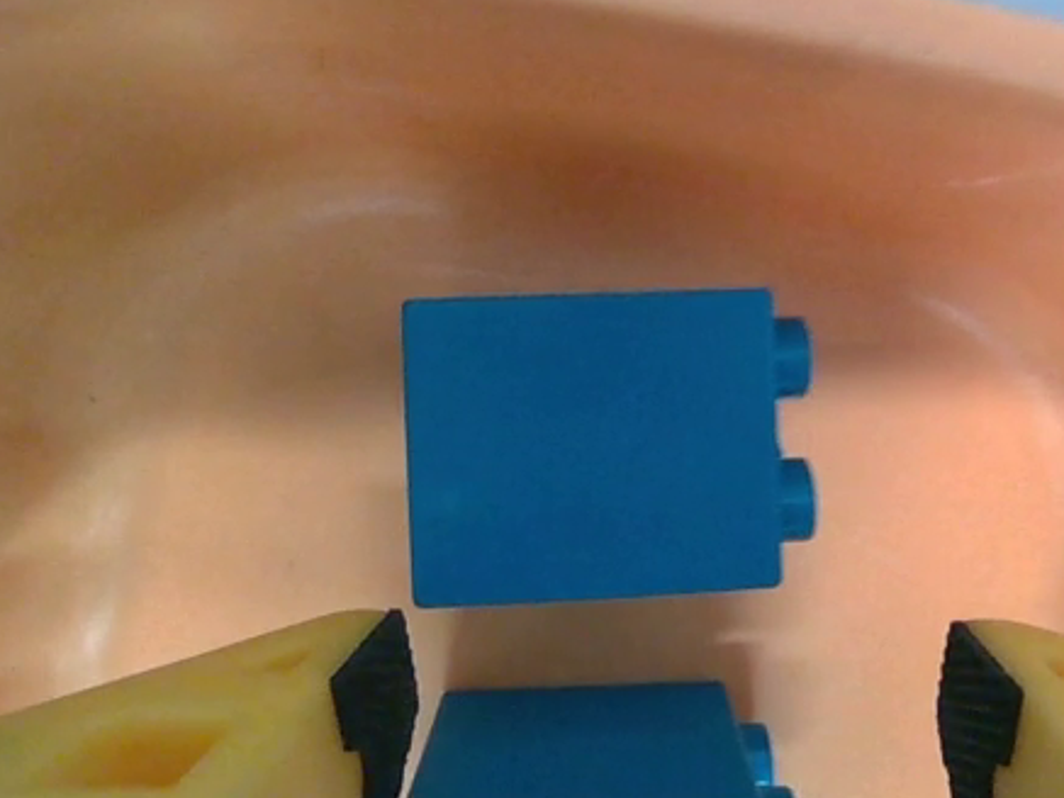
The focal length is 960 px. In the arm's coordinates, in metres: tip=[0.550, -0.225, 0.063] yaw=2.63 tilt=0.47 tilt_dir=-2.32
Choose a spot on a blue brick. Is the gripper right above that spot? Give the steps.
Blue brick: pixel (578, 794)
Where the gripper would land: (646, 571)
Gap right in the image ≈ -0.010 m
Gap up in the image ≈ -0.017 m
Image right, in the arm's axes = (cos(yaw), sin(yaw)) = (cos(2.63), sin(2.63)) = (-0.872, 0.490)
Image up, in the arm's axes = (-sin(yaw), cos(yaw)) = (-0.490, -0.872)
Move = gap right × image right + gap up × image up = -0.010 × (-0.872, 0.490) + (-0.017) × (-0.490, -0.872) = (0.017, 0.010) m
Goal = tip + move = (0.550, -0.225) + (0.017, 0.010) = (0.567, -0.215) m
Distance to move = √(0.017² + 0.010²) = 0.01972 m
Lined up (within 0.02 m)? 0.01972 < 0.02, so yes
